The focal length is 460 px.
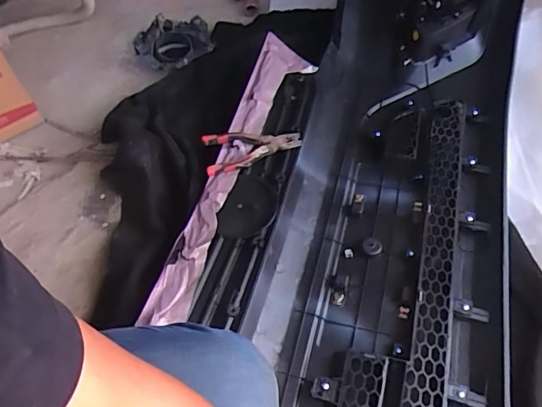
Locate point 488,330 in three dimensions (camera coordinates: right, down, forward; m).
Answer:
(0.353, 0.207, 0.746)

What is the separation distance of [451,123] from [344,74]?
266 millimetres

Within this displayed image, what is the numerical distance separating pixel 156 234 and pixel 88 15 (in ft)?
3.315

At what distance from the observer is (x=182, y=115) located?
1.080 meters

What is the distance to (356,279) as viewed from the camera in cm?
82.5

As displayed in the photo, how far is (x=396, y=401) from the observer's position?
2.190ft

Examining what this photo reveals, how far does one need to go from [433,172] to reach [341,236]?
227mm

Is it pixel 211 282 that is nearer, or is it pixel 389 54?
pixel 211 282

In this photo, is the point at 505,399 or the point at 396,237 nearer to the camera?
the point at 505,399

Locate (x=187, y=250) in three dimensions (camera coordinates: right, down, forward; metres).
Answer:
(-0.143, 0.080, 0.786)

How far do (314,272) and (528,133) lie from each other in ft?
1.937

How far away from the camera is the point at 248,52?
1126mm

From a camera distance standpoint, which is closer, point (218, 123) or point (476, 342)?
point (476, 342)

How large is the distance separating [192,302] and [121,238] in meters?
0.254

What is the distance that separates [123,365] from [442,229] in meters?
0.658

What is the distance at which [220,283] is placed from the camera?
770mm

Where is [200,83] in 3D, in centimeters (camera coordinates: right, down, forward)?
(-17.6, -29.8, 114.3)

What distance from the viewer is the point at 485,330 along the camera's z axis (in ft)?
2.451

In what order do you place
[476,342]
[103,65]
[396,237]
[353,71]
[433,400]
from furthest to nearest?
[103,65] → [353,71] → [396,237] → [476,342] → [433,400]

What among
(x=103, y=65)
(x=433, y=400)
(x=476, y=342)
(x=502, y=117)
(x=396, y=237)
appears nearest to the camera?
(x=433, y=400)

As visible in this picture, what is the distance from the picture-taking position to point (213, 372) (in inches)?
16.30

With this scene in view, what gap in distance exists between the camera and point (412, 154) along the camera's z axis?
936 mm

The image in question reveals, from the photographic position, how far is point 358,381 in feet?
2.262
